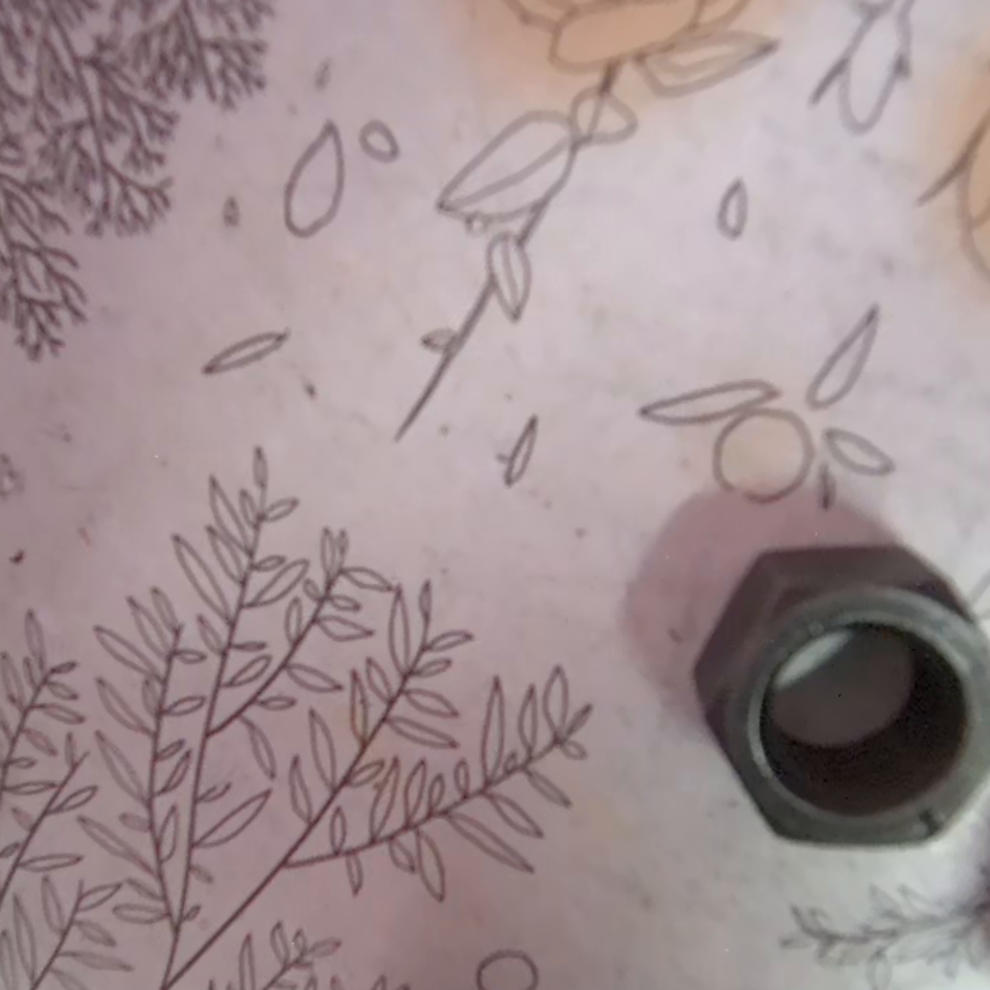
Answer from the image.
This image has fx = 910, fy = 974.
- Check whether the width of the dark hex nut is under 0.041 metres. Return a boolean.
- true
